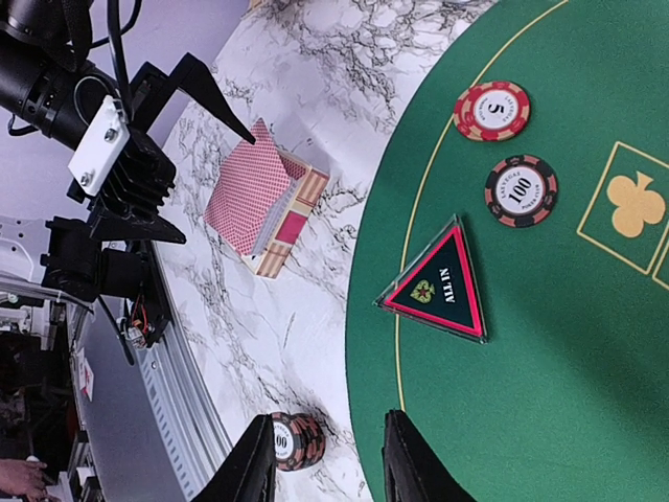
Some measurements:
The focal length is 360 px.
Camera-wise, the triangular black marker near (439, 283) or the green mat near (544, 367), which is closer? The green mat is in front.
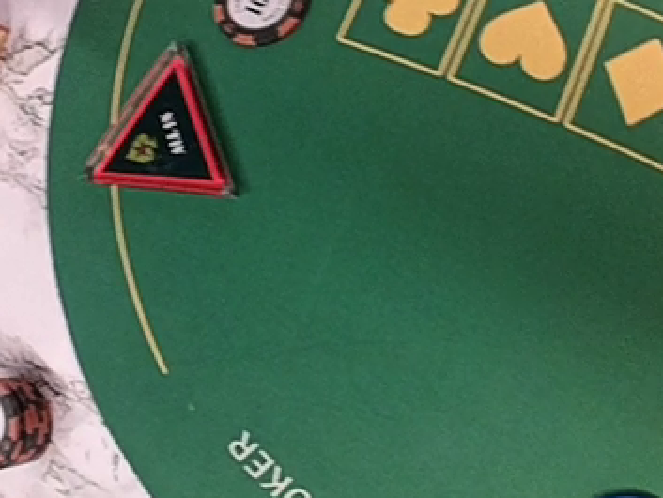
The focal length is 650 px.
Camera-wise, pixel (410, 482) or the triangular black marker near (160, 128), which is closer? Pixel (410, 482) is in front.
